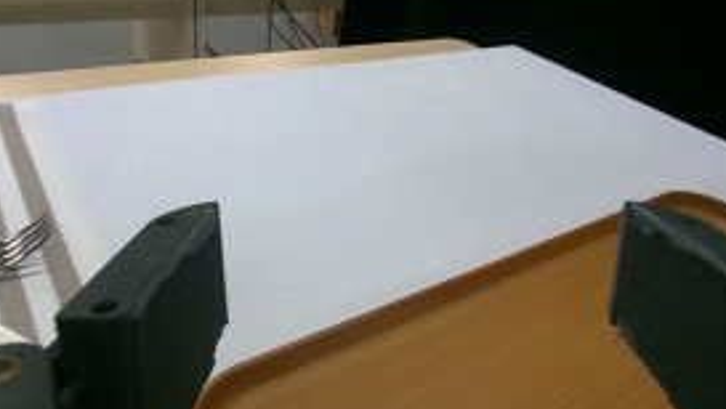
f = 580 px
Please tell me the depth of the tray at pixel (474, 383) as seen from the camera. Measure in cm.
24.6 cm

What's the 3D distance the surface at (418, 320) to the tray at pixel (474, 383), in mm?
43 mm

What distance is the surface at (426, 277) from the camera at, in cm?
31.5 cm

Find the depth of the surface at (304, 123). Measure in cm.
45.7 cm

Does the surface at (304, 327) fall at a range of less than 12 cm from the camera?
no

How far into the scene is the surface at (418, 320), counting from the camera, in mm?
277 mm

